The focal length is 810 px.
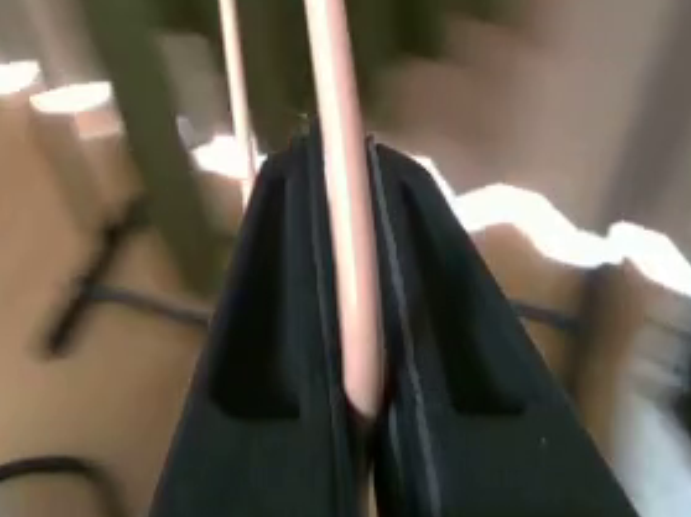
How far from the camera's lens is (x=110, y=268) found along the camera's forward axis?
1200 mm

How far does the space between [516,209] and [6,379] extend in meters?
0.772

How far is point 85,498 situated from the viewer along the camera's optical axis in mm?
1048

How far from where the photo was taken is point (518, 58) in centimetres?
107.6

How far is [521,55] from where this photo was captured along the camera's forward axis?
1.076m

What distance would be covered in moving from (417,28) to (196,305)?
0.566 meters

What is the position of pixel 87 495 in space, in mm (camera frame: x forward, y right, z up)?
(1049, -336, -309)

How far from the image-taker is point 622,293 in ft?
3.613

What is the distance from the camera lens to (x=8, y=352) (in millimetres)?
1157

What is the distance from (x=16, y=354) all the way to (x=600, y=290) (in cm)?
82.4

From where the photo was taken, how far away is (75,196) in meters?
1.284

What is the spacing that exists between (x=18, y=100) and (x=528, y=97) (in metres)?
0.887

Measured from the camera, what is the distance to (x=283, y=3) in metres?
0.722

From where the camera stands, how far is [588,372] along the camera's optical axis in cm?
105.7

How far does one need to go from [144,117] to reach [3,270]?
0.556m

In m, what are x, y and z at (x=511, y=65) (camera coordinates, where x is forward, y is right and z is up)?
(1.092, 0.222, 0.262)

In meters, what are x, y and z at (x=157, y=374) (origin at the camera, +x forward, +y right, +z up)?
(1.121, -0.263, -0.161)
